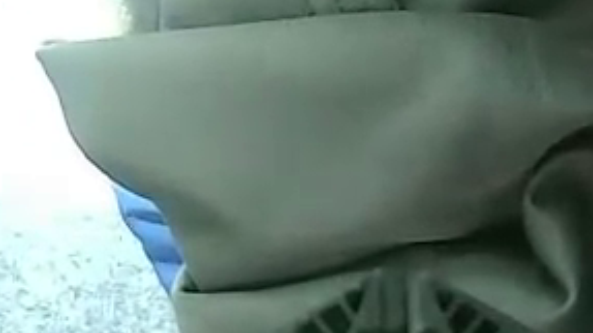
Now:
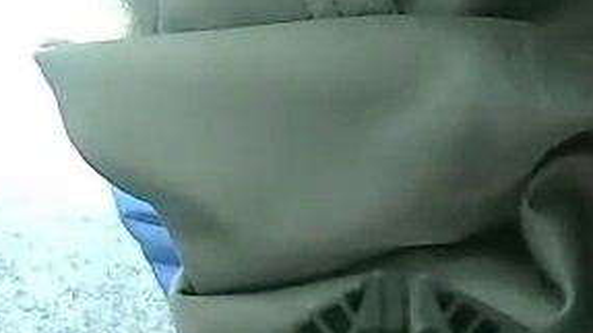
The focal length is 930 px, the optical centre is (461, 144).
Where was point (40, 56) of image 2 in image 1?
[42, 54]
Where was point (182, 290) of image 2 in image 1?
[185, 288]
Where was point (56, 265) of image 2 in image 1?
[58, 264]
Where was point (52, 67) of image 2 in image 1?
[53, 64]
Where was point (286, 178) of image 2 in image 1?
[287, 175]
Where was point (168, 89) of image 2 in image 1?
[169, 86]
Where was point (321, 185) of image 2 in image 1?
[323, 181]
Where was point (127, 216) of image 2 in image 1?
[128, 214]
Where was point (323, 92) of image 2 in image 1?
[324, 88]
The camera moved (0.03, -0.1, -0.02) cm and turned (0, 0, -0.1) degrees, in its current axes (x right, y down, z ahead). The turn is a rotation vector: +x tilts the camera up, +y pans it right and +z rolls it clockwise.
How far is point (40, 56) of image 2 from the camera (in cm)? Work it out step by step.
Match in image 1: (42, 54)
Lens distortion: small
Corrected for the turn = (42, 54) rotated by (0, 0, 0.1) degrees = (42, 53)
Disparity in y = 53 − 56 = -3 px, too small to triangulate
Depth by eye ≈ 19.6 cm
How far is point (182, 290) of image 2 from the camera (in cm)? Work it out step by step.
Match in image 1: (185, 288)
Lens distortion: small
Corrected for the turn = (185, 288) rotated by (0, 0, 0.1) degrees = (185, 288)
Disparity in x = 185 − 182 = 3 px, too small to triangulate
Depth by eye ≈ 21.2 cm
